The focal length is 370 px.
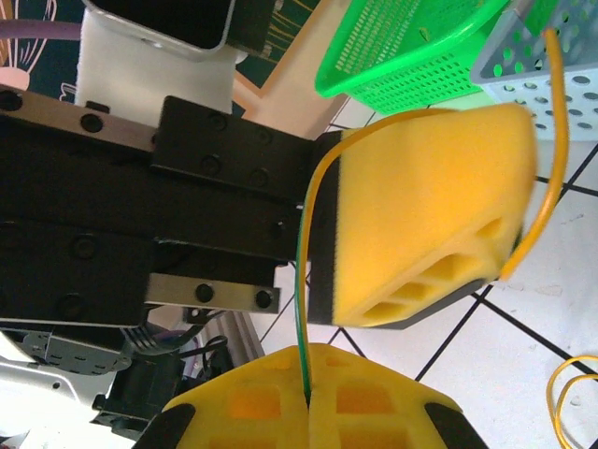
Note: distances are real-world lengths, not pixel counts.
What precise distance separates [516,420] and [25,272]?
0.255m

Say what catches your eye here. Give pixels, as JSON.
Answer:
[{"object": "thin yellow-green wire", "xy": [301, 309]}]

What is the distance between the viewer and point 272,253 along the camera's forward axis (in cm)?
12.1

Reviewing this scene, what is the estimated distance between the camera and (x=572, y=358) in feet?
0.683

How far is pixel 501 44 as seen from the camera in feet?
0.857

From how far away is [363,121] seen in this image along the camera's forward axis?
20.82 inches

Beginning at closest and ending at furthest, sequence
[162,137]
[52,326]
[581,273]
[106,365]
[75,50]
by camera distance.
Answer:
1. [162,137]
2. [52,326]
3. [106,365]
4. [581,273]
5. [75,50]

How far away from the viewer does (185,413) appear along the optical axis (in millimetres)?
62

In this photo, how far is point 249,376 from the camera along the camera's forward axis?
0.243 feet

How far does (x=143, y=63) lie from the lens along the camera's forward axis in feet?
0.400

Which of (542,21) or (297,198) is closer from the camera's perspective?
(297,198)

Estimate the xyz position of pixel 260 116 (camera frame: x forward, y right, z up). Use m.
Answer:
(0.647, -0.068, 0.196)

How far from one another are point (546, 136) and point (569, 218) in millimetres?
70

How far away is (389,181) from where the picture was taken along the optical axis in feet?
0.291

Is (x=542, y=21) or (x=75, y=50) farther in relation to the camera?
(x=75, y=50)

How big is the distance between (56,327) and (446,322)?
10.04 inches

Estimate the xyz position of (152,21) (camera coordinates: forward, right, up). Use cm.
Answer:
(11.2, -4.5, 6.4)

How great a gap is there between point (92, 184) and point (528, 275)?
26.6cm
